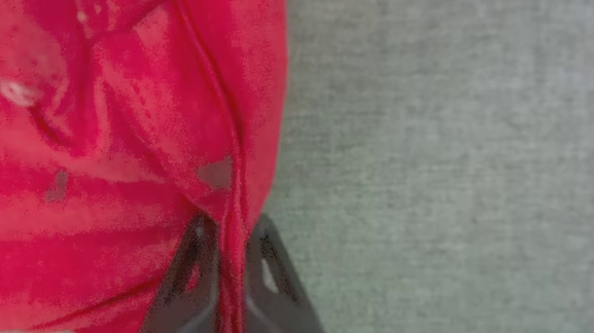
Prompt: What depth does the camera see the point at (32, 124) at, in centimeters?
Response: Approximately 9 centimeters.

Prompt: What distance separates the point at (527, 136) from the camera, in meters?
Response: The depth is 0.11 meters.

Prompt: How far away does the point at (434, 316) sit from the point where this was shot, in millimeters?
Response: I'd say 116 millimeters.

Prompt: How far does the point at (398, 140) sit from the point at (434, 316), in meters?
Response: Just about 0.04 meters.

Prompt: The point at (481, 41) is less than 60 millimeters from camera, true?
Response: No.

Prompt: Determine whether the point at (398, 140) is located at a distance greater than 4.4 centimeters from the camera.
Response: Yes.

